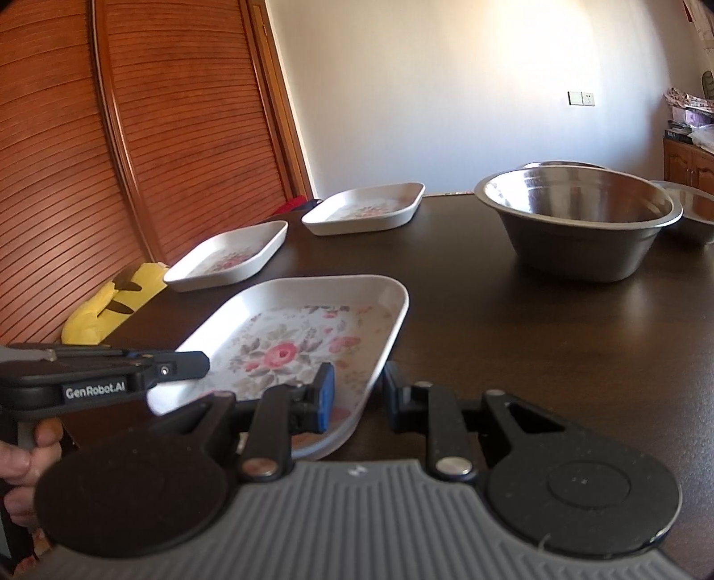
Find a wooden slatted door and give the pixel. If it isn't there, say "None".

<134, 134>

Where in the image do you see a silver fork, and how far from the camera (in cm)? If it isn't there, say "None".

None

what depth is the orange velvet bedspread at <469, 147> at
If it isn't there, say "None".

None

